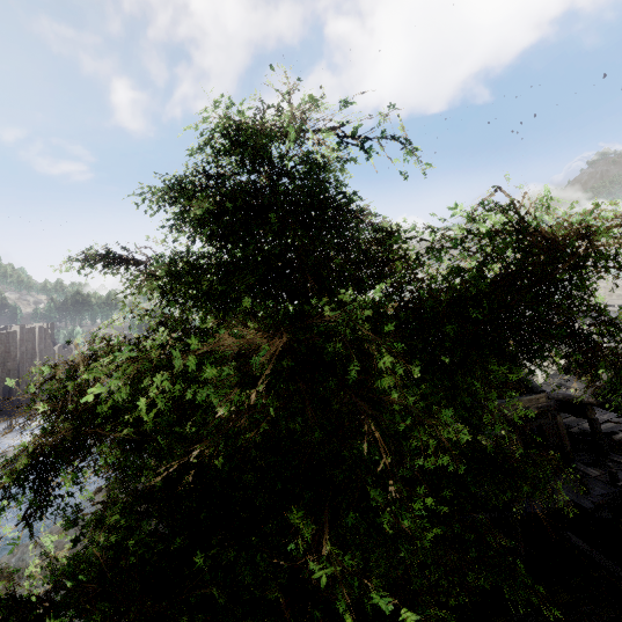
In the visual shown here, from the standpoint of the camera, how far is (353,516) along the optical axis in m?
2.74

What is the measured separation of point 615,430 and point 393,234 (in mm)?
21781

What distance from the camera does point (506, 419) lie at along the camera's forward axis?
16.7 m

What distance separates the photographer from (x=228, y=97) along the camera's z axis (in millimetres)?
4555

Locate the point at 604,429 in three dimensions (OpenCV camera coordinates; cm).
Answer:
(1770, 705, 2419)

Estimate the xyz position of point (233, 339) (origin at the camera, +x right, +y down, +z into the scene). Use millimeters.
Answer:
(-624, 215, 2905)

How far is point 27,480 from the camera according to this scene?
4.25 meters

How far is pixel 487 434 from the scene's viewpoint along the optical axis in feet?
16.9

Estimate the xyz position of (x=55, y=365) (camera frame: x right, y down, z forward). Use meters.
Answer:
(-5.54, 1.14, 7.72)

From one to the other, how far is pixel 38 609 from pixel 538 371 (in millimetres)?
51953

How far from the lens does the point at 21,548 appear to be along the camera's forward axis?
15301 millimetres

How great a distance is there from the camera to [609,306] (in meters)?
46.7

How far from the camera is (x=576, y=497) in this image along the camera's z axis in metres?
14.5

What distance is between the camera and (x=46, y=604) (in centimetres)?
414
